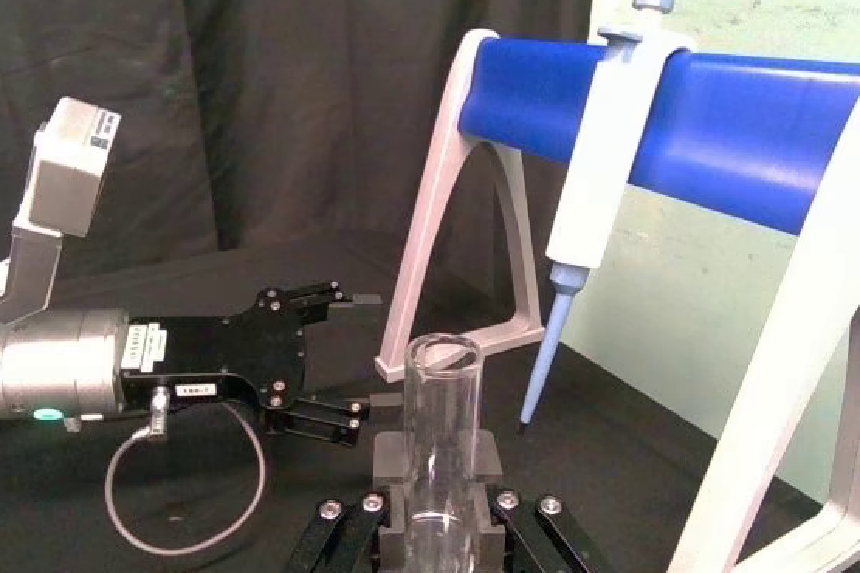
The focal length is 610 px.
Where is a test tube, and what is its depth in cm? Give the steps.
Location: (442, 389)
Endpoints: (406, 454), (473, 455)
Apparent size = √((473 - 406)² + (455 - 454)²) = 67 px
True size ≈ 1.5 cm
Depth = focal length · true size / apparent size = 610 · 1.5 / 67 = 13.7 cm
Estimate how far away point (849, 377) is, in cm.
30.3
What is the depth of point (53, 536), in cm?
35.7
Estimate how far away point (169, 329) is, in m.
0.34
